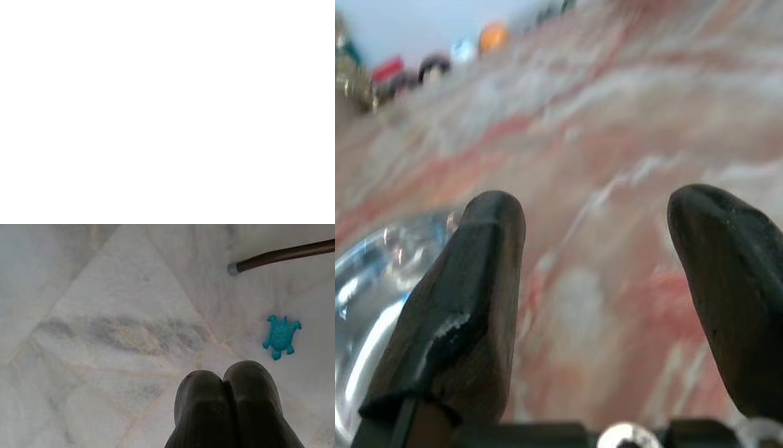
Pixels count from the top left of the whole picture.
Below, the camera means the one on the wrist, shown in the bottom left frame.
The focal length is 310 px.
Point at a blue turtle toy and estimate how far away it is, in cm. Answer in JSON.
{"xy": [282, 335], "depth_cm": 63.8}
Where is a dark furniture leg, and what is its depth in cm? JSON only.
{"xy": [320, 243], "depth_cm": 52.5}
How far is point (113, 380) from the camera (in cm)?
67.9
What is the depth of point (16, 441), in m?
0.690
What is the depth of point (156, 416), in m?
0.666
